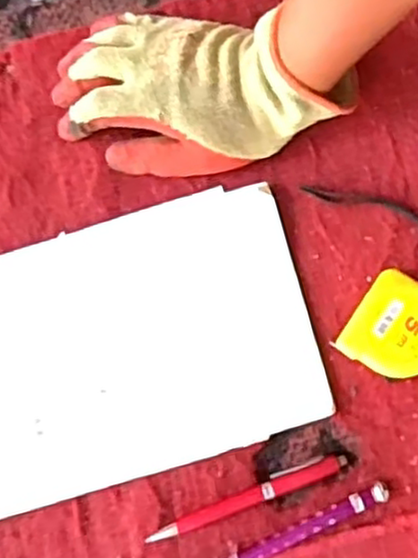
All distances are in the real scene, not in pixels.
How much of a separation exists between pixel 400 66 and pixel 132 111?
0.21 metres

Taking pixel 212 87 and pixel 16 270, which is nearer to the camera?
pixel 212 87

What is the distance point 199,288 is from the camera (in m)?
0.53

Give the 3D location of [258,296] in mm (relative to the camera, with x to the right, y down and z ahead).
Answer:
(38, 12, 523)

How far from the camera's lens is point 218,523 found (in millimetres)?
500

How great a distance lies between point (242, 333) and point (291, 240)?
7.7cm

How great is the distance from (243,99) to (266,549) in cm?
30.7

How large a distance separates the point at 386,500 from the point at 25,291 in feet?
0.98

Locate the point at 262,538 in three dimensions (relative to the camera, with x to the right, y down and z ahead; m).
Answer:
(0.038, 0.172, 0.492)

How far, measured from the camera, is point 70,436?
0.52 metres

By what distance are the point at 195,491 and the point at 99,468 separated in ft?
0.22

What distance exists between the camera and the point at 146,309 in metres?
0.53

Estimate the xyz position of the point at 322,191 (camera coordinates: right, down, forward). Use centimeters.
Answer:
(8.7, -6.7, 52.7)

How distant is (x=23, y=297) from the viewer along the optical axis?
547 millimetres

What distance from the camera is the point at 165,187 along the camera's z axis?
54.9cm

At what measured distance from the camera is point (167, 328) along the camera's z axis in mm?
528

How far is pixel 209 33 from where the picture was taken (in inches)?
20.15

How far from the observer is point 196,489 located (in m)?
0.51

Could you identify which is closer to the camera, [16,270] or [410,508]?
[410,508]

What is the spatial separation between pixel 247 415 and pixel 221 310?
0.252 feet
